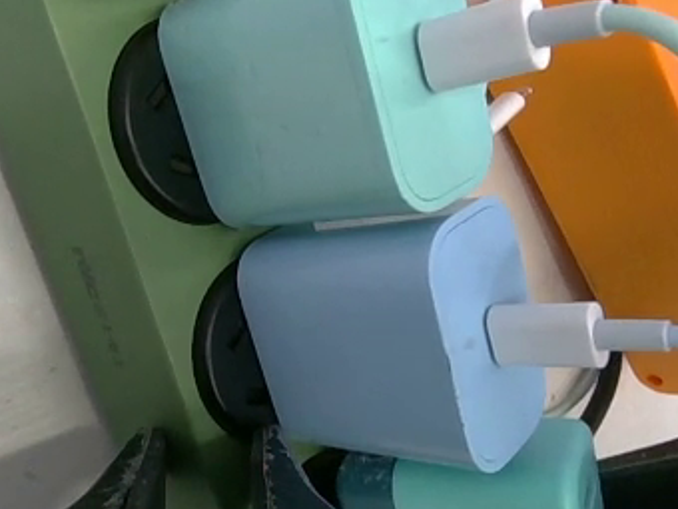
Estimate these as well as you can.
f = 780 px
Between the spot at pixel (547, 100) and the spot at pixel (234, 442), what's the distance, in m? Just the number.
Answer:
0.155
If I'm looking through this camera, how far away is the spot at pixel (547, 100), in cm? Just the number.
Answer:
24.5
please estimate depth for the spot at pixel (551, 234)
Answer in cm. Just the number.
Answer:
28.1
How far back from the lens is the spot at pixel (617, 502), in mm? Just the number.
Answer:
155
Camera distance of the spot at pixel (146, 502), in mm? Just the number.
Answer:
113
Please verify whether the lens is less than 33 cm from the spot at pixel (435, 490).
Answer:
yes
